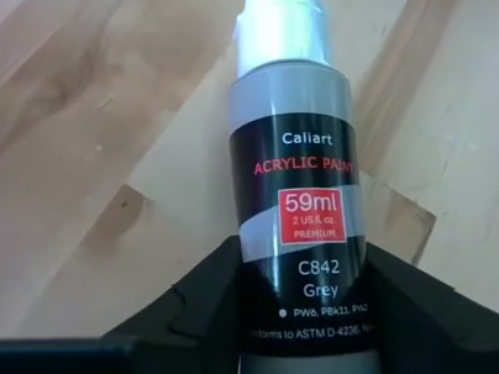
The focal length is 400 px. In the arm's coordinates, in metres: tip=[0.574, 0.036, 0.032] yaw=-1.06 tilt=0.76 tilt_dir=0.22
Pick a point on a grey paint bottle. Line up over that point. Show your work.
Grey paint bottle: at (297, 195)
Where the gripper would land: (301, 256)
Offset right in the image ≈ -0.010 m
Offset up in the image ≈ 0.008 m
Image right, in the arm's axes = (cos(yaw), sin(yaw)) = (cos(-1.06), sin(-1.06)) = (0.489, -0.872)
Image up, in the arm's axes = (-sin(yaw), cos(yaw)) = (0.872, 0.489)
Move = offset right * image right + offset up * image up = -0.010 * (0.489, -0.872) + 0.008 * (0.872, 0.489) = (0.002, 0.013) m
Goal = tip + move = (0.574, 0.036) + (0.002, 0.013) = (0.576, 0.049) m
Distance to move = sqrt(0.002^2 + 0.013^2) = 0.013 m
Lined up to begin with (within 0.02 m)? 0.013 < 0.02, so yes
